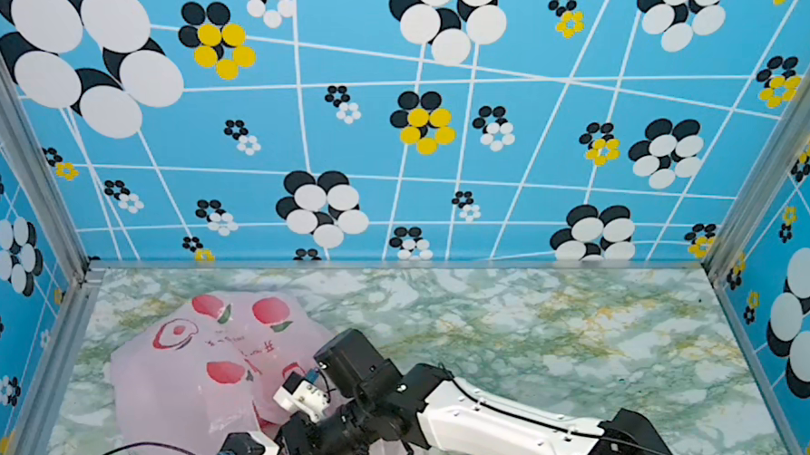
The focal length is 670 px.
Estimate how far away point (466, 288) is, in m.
1.200
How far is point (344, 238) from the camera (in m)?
1.243
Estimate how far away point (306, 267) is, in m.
1.247
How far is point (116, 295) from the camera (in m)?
1.189
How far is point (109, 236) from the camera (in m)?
1.227
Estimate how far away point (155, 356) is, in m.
0.879
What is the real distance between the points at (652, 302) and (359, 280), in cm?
51.9
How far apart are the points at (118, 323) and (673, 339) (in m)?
0.944
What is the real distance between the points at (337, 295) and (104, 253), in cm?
45.5
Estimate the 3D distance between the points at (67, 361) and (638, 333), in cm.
96.4
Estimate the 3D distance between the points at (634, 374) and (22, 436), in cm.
98.7
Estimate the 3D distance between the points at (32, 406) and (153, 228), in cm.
37.0
